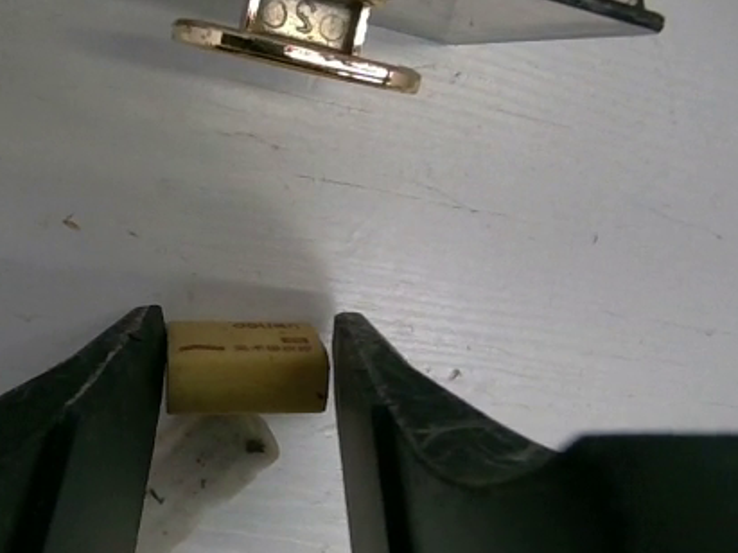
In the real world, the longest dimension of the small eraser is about 3 cm.
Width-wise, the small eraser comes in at 2 cm.
